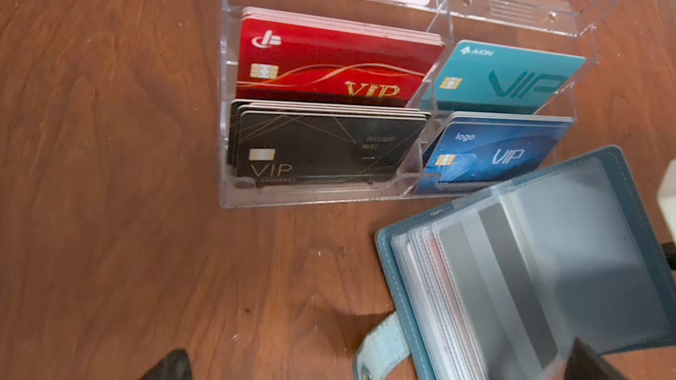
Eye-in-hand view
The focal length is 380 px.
Question: Someone told to hand over the left one of the red credit card near (313, 63) and the thin credit card near (493, 77), as seen in this photo, gives the red credit card near (313, 63). Was that wrong? Format: JSON
Answer: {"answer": "no"}

Question: To move the view from the thin credit card near (493, 77) over to the red credit card near (313, 63), should the frame pan right or left? Format: JSON
Answer: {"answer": "left"}

